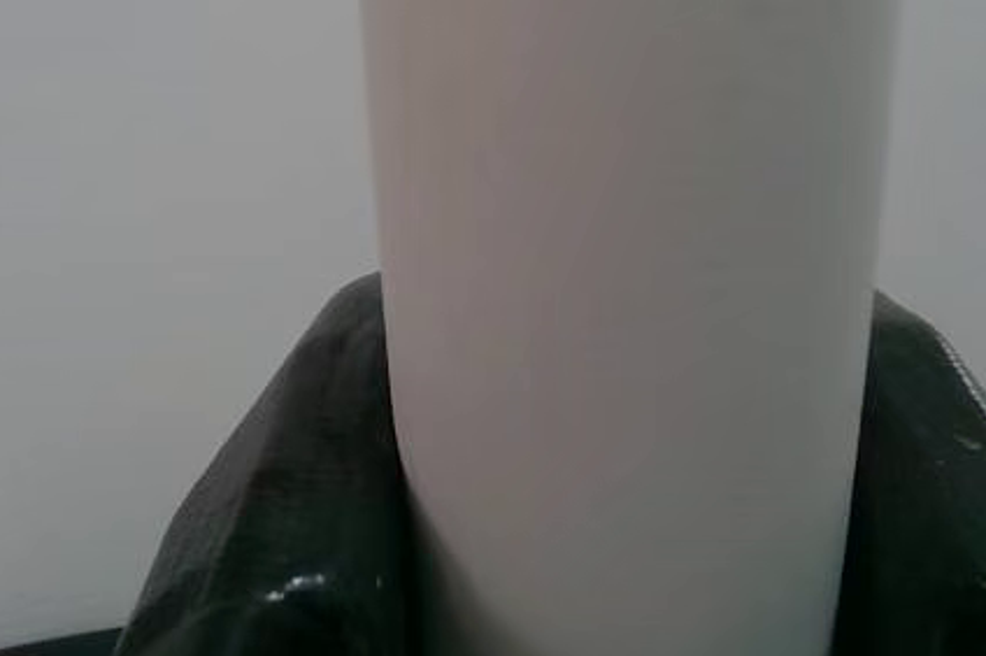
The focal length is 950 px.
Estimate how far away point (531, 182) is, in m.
0.06
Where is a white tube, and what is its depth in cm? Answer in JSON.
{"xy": [675, 510], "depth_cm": 5.8}
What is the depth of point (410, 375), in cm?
6.3
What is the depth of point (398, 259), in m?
0.06
